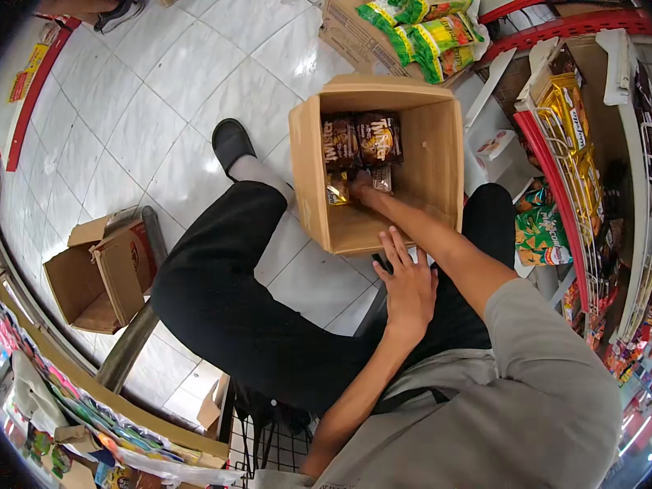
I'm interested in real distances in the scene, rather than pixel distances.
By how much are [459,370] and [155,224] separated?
3.198 feet

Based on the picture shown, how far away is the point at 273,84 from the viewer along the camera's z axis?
2.219ft

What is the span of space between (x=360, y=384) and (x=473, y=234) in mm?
499

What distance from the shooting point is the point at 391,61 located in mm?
483

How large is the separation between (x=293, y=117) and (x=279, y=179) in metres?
0.342

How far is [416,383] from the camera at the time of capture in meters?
0.378

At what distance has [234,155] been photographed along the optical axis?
28.11 inches

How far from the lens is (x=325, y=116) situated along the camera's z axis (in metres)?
0.591

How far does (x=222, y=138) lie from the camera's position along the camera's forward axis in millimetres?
708

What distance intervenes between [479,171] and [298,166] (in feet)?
1.912

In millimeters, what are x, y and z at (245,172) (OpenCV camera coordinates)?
(-245, -214, 706)

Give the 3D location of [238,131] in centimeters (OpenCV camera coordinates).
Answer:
(-28.3, -35.7, 70.4)

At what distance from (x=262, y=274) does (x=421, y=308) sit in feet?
2.158

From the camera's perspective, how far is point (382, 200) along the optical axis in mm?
516

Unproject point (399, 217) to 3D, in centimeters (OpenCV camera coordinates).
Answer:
(14.1, -5.2, 46.5)

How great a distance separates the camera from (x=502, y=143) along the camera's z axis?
0.577m

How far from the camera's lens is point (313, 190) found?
425 millimetres
